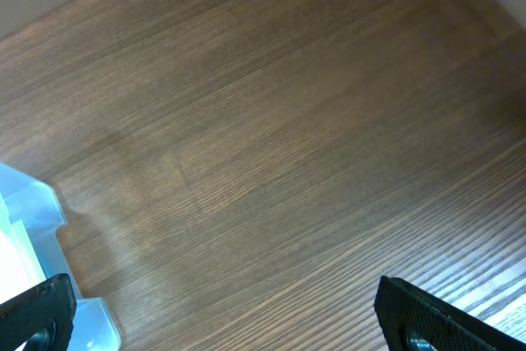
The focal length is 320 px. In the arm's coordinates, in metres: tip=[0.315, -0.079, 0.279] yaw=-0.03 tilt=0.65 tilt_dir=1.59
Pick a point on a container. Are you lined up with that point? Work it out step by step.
Container: pixel (26, 213)
Going straight down, the gripper lands at: (242, 257)
Error right in the picture ~ -0.225 m
Error up in the picture ~ 0.044 m
Picture right, in the arm's axes = (cos(yaw), sin(yaw)) = (cos(-0.03), sin(-0.03)) = (1.000, -0.030)
Picture up, in the arm's axes = (-sin(yaw), cos(yaw)) = (0.030, 1.000)
Move = error right * picture right + error up * picture up = -0.225 * (1.000, -0.030) + 0.044 * (0.030, 1.000) = (-0.224, 0.051) m
Target = tip + move = (0.315, -0.079) + (-0.224, 0.051) = (0.091, -0.028) m
Length of the move = sqrt((-0.224)**2 + 0.051**2) = 0.230 m
Lined up (within 0.02 m)? 0.230 >= 0.02, so no
